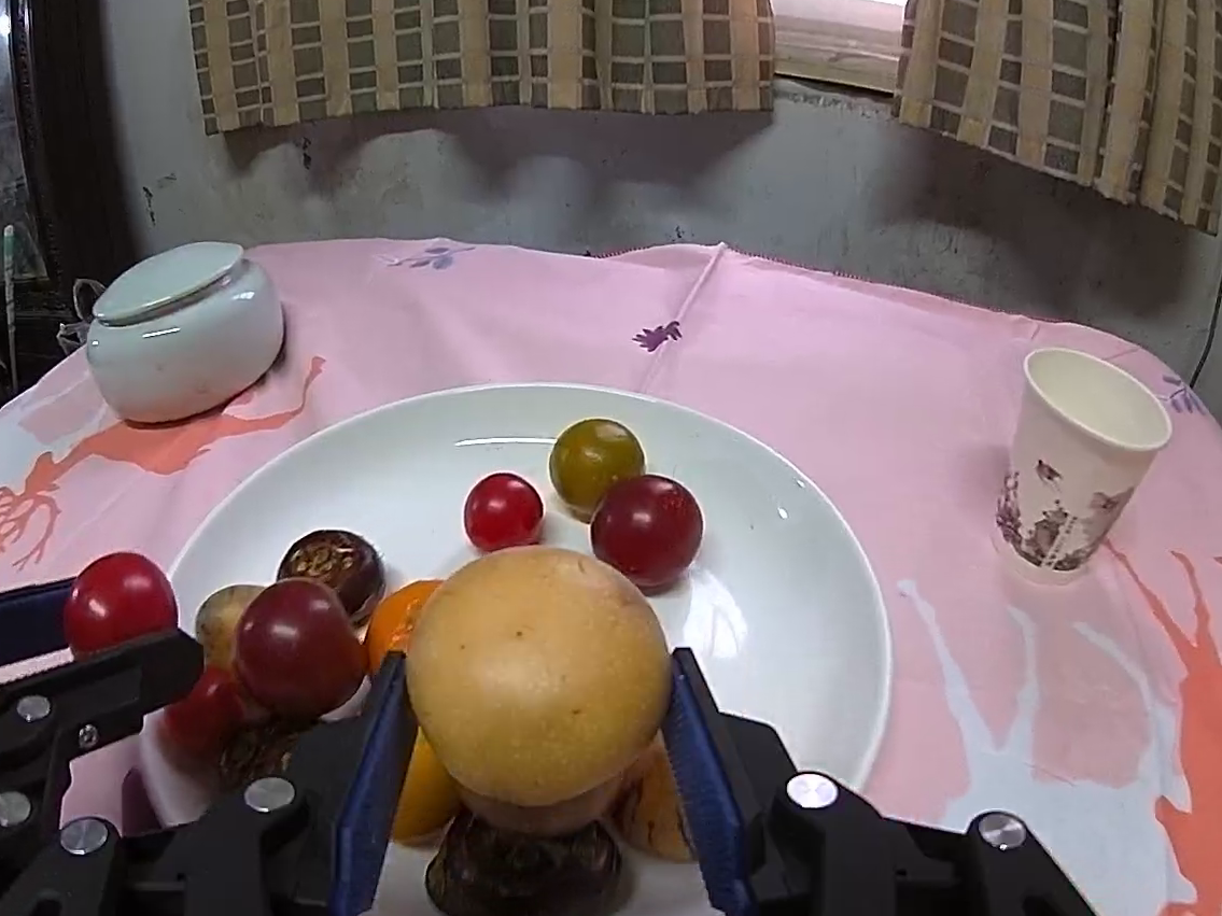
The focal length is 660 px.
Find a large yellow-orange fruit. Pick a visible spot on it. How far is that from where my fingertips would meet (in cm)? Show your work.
Where the fingertips would meet: pixel (549, 682), depth ≈ 12.9 cm
Large yellow-orange fruit: pixel (537, 653), depth ≈ 9.8 cm
Ahead = object depth - fingertip depth = 9.8 - 12.9 = -3.1 cm
Right of the fingertips ≈ -0.2 cm
Down from the fingertips ≈ -1.3 cm
Straight-line distance = √(ahead² + right² + down²) = √((-3.1)² + (-0.2)² + (-1.3)²) = 3.4 cm
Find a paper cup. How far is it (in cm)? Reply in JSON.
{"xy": [1087, 440], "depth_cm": 17.8}
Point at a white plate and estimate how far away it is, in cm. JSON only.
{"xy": [782, 620], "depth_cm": 22.2}
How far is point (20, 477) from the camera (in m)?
0.331
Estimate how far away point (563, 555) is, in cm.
11.3
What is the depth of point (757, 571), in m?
0.239
